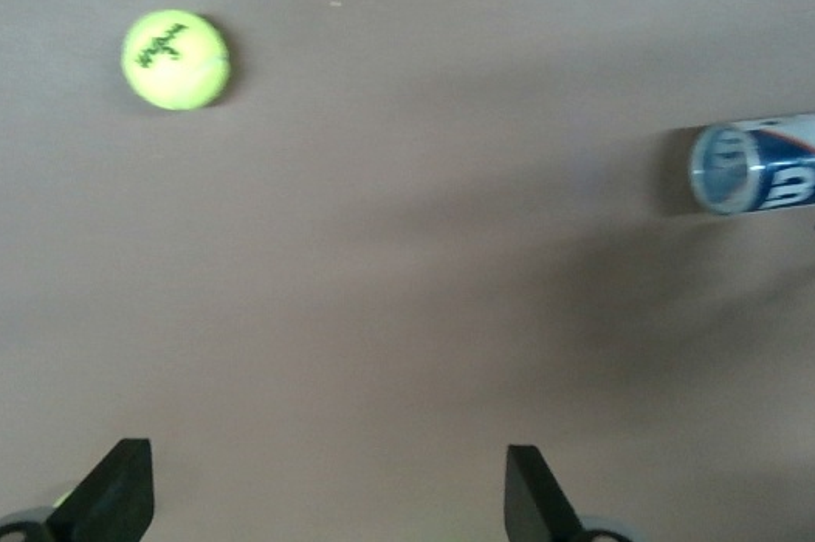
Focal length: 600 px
If the ball were shoved to the left across the picture, would it head toward the middle or the edge? Answer: the edge
To get the ball out of the picture by the longest sideways route, do I slide it left or right? Answer: right
